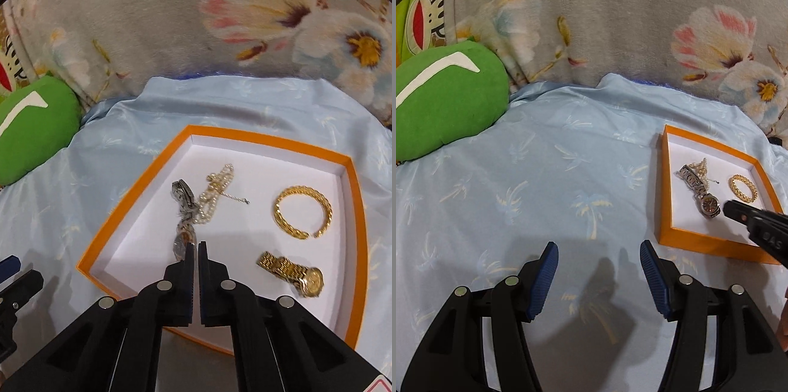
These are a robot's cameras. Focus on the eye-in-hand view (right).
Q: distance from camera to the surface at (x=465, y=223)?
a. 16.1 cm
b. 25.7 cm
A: a
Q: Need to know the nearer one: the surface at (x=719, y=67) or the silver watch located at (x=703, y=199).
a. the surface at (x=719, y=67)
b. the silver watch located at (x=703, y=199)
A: b
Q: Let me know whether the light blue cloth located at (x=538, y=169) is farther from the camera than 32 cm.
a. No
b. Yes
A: a
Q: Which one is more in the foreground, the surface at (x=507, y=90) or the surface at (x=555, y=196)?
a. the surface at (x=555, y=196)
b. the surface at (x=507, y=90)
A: a
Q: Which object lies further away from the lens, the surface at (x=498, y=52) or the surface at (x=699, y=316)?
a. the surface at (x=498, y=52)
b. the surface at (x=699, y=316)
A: a
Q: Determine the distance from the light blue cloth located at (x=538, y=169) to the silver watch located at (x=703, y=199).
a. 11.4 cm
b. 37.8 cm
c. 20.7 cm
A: c
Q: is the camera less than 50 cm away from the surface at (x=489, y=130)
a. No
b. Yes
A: b
